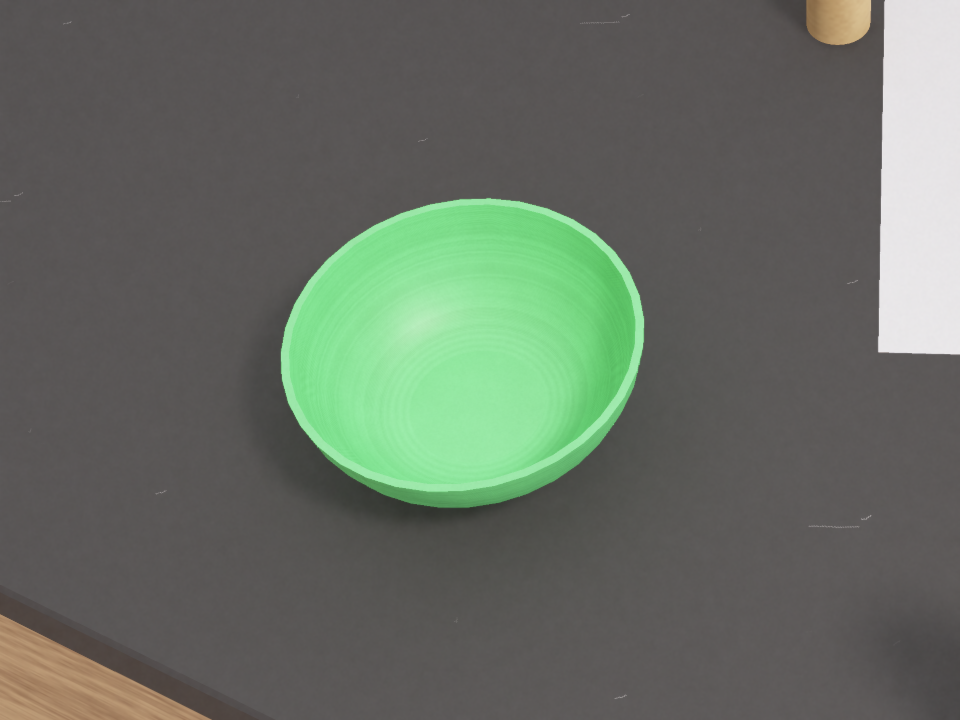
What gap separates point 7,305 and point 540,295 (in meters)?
0.227

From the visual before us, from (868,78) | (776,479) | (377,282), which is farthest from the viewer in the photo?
(868,78)

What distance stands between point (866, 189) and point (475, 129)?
0.168 metres

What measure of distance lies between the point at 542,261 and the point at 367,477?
12.5cm

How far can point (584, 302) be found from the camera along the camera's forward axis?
718mm

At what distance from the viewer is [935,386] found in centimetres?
70.0

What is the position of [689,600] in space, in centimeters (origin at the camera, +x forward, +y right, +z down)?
(66.1, 7.3, 8.4)

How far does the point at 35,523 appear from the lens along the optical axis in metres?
0.719

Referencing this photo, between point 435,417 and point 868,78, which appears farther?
point 868,78

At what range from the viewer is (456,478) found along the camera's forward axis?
2.294 ft

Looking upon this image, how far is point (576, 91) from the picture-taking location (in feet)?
2.678

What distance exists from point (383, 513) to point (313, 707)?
8.1 cm

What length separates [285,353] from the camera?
27.21 inches

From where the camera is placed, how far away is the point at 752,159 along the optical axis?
0.779m

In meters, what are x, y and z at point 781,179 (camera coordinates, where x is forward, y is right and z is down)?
(0.771, 0.123, -0.073)

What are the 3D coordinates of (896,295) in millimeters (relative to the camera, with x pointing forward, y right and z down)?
(727, 160, -25)

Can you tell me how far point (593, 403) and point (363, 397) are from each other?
89 millimetres

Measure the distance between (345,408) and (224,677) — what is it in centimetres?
11.1

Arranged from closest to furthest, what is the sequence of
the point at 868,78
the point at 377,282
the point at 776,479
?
the point at 776,479 → the point at 377,282 → the point at 868,78

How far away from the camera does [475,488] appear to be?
2.114ft

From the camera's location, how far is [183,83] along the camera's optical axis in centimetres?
85.4

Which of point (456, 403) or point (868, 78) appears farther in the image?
point (868, 78)

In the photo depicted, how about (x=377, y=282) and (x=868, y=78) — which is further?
(x=868, y=78)
